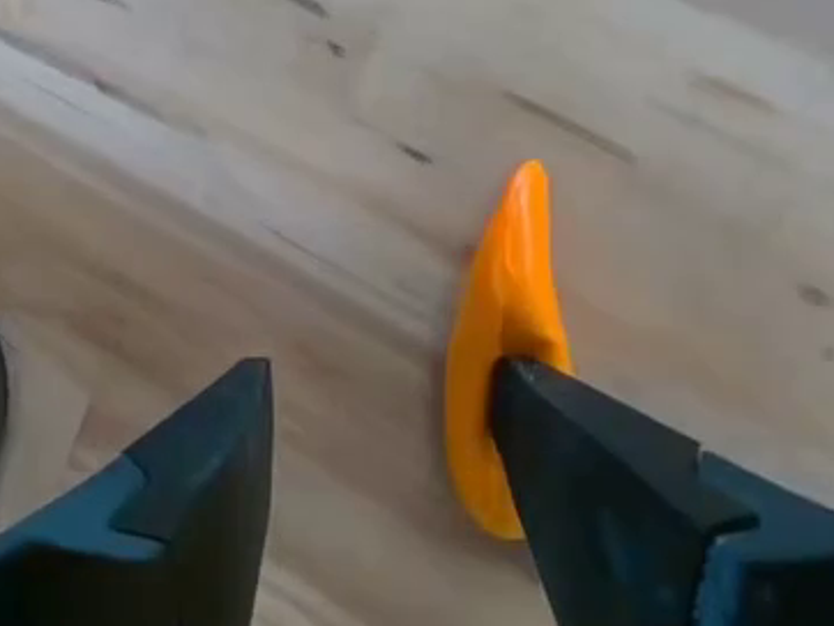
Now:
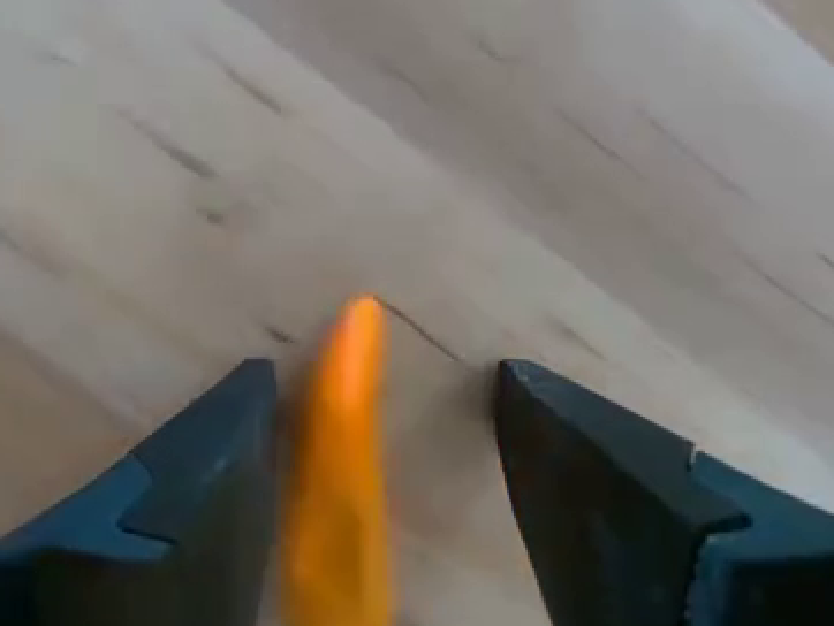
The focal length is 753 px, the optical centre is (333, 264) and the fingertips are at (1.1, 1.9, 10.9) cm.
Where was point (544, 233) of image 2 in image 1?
out of view
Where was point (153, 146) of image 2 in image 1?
out of view
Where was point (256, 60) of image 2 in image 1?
out of view
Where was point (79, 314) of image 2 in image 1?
[226, 169]
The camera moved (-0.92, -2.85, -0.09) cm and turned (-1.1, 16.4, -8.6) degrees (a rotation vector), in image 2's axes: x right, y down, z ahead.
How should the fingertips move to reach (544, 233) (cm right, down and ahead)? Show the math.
In image 1: out of view, so can't triangulate
Depth by eye ≈ 10.6 cm
Right of the camera = (x - centre x) * depth / focal length = (544 - 333) * 10.6 / 753 = 3.0 cm
Down from the camera = (y - centre y) * depth / focal length = (233 - 264) * 10.6 / 753 = -0.4 cm
From the fingertips = (right, down, depth) - fingertips = (3.0, -0.4, 10.6) - (1.1, 1.9, 10.9) = (1.9, -2.3, -0.3) cm
Is that point where the fingertips would close? no
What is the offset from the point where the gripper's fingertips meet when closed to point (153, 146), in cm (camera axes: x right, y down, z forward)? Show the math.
In image 1: out of view, so can't triangulate
Depth by eye ≈ 10.3 cm
Right of the camera = (x - centre x) * depth / focal length = (153 - 333) * 10.3 / 753 = -2.5 cm
Down from the camera = (y - centre y) * depth / focal length = (146 - 264) * 10.3 / 753 = -1.6 cm
From the fingertips = (right, down, depth) - fingertips = (-2.5, -1.6, 10.3) - (1.1, 1.9, 10.9) = (-3.6, -3.5, -0.6) cm
Is that point where the fingertips would close? no
